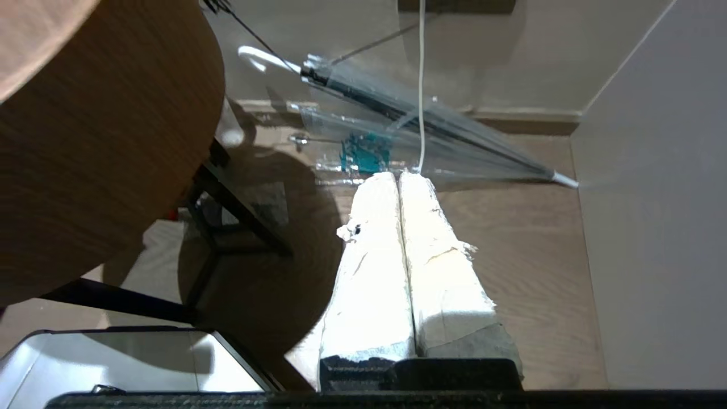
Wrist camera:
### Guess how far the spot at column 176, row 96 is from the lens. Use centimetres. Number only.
29.4

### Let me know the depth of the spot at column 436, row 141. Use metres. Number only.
0.732

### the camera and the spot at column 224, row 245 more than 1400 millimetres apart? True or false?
false

